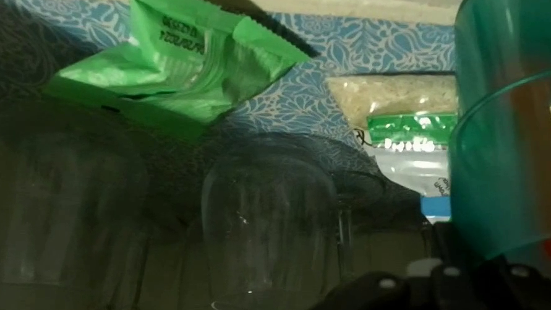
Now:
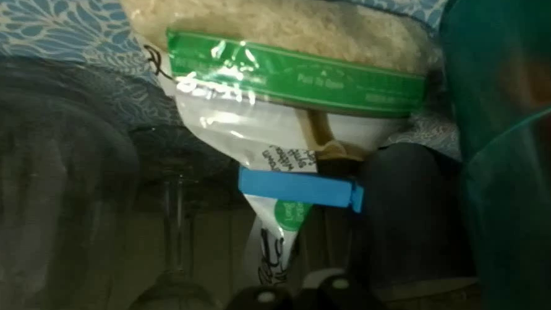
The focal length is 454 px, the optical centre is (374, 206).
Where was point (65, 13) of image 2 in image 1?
[310, 106]
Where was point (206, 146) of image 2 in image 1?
[367, 184]
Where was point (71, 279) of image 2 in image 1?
[305, 275]
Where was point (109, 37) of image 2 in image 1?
[330, 118]
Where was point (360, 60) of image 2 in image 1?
hidden
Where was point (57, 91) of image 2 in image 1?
[297, 153]
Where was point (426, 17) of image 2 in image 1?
hidden
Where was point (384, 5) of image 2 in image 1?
hidden
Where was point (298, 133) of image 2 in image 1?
hidden
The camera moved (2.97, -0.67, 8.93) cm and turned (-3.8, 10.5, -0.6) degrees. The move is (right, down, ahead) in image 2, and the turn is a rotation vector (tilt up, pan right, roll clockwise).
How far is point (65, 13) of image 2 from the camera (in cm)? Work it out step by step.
Match in image 1: (310, 106)
Lens distortion: small
With the camera's turn undone = (310, 106) rotated by (3.8, -10.5, 0.6) degrees = (221, 67)
Parallax in x = 221 - 65 = 156 px
Pixels from centre = 221 - 374 = -153 px
Depth = (focal length * move right - pixels from centre * move ahead) / parallax = (454 * 2.97 - (-153) * 8.93) / 156 = (1348.38 - (-1366.29)) / 156 = 2714.67 / 156 = 17.4 cm
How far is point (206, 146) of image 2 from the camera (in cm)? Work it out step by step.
Match in image 1: (367, 184)
Lens distortion: small
With the camera's turn undone = (367, 184) rotated by (3.8, -10.5, 0.6) degrees = (283, 152)
Parallax in x = 283 - 206 = 77 px
Pixels from centre = 283 - 374 = -91 px
Depth = (focal length * move right - pixels from centre * move ahead) / parallax = (454 * 2.97 - (-91) * 8.93) / 77 = (1348.38 - (-812.63)) / 77 = 2161.01 / 77 = 28.1 cm
